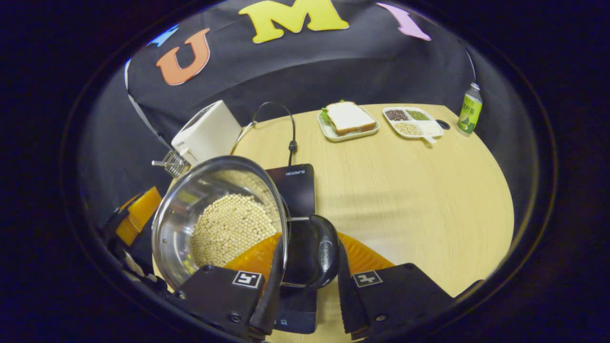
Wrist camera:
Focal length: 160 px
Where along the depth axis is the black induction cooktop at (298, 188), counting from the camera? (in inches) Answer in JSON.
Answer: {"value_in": 9.4}
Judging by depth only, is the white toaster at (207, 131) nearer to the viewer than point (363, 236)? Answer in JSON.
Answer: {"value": false}
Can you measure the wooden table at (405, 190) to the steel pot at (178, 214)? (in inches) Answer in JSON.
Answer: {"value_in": 17.2}
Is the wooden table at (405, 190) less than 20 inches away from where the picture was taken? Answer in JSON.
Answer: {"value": true}
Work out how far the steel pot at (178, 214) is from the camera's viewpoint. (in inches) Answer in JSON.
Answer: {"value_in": 8.3}
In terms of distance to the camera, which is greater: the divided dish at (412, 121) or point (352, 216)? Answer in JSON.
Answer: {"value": "divided dish at (412, 121)"}
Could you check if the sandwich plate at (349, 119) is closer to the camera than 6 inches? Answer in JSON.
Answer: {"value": false}
